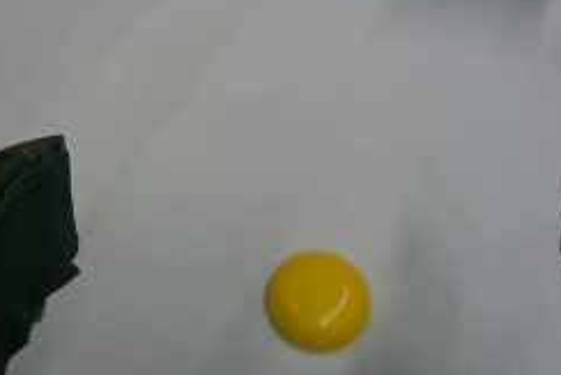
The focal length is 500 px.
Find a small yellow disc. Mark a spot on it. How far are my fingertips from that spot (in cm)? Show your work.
Where the fingertips would meet: pixel (313, 171), depth ≈ 11.4 cm
Small yellow disc: pixel (316, 293), depth ≈ 14.0 cm
Ahead = object depth - fingertip depth = 14.0 - 11.4 = 2.6 cm
Right of the fingertips ≈ 0.3 cm
Down from the fingertips ≈ 3.6 cm
Total distance = √(ahead² + right² + down²) = √(2.6² + 0.3² + 3.6²) = 4.5 cm
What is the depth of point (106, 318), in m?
0.139
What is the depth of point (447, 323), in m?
0.143
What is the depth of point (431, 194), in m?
0.170
